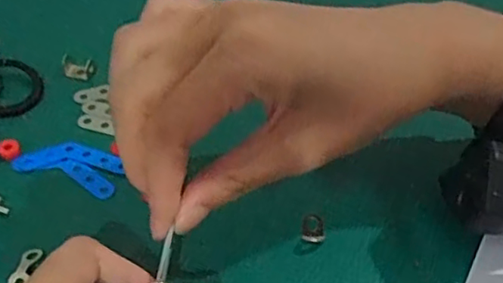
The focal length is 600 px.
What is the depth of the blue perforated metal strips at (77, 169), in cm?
29.5
